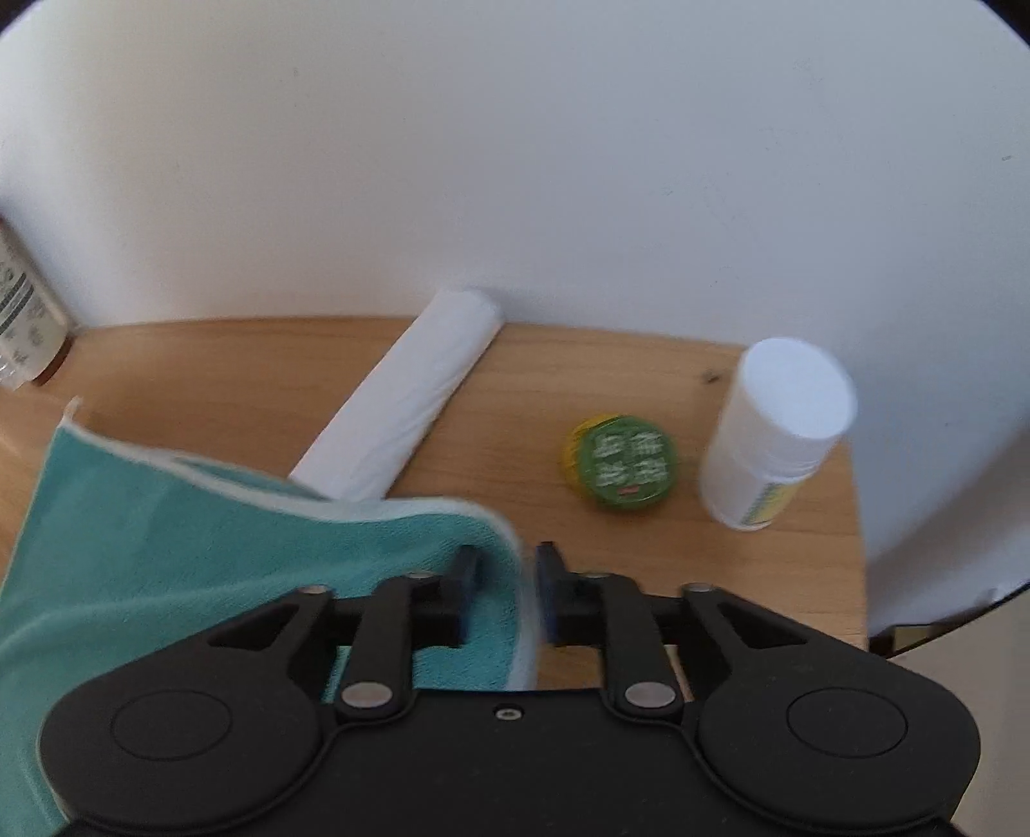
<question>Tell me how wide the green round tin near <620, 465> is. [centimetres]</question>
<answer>Close to 4.6cm.</answer>
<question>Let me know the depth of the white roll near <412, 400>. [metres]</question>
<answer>Roughly 0.210m from the viewpoint.</answer>
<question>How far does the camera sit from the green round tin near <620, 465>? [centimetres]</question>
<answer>Looks like 17.9cm.</answer>
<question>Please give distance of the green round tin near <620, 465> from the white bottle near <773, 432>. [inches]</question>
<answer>Best guess: 2.5in.</answer>
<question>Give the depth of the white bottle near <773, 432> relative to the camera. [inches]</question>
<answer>Estimated at 5.0in.</answer>
